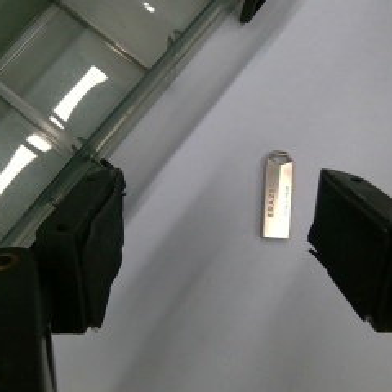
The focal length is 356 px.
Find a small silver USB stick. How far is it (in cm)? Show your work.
Position in the image: (277, 198)
Endpoints: (274, 237), (280, 151)
Apparent size = √((280 − 274)² + (237 − 151)²) = 86 px
True size ≈ 3.9 cm
Distance = focal length × true size ÷ apparent size = 356 × 3.9 ÷ 86 = 16.1 cm
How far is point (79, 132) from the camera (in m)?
0.152
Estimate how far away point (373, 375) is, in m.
0.154
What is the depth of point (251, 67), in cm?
16.6
